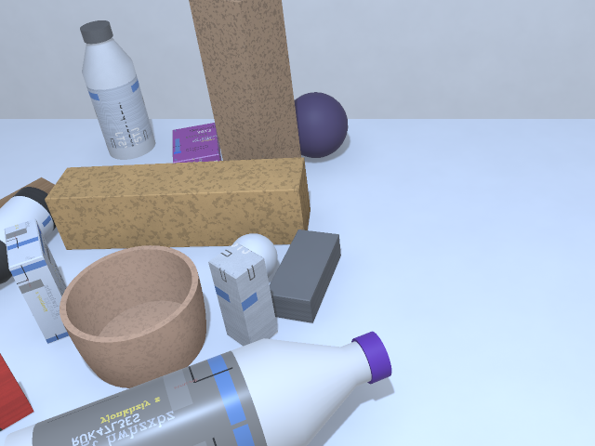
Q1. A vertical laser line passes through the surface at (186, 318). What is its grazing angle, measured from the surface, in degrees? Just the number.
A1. 1

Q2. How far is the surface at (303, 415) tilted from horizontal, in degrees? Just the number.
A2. 69

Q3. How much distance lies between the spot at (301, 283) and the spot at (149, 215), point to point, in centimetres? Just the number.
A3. 15.9

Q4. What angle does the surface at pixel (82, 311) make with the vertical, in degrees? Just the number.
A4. 4

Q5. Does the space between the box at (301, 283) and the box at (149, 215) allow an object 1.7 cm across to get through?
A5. No.

